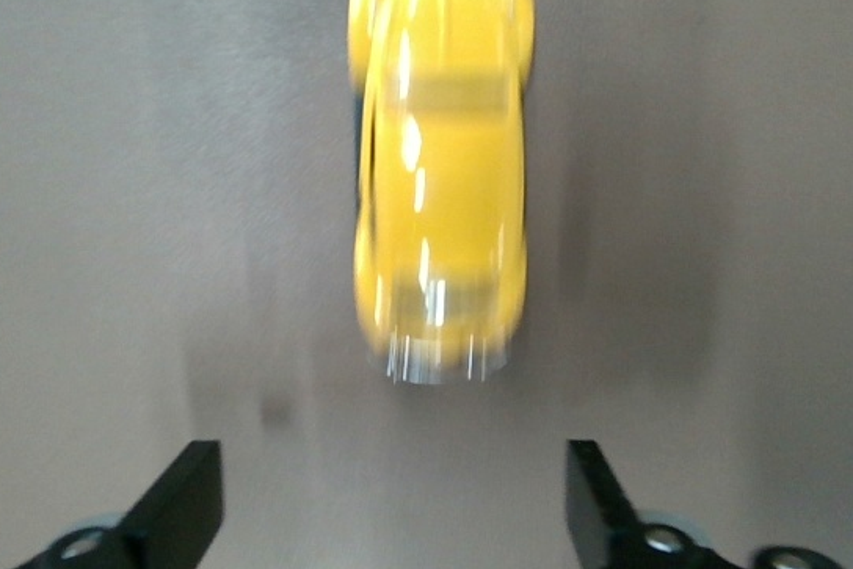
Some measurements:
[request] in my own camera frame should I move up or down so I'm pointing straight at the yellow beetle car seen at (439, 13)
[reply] up
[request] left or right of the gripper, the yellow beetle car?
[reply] right
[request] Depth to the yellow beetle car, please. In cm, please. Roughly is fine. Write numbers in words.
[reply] thirteen centimetres
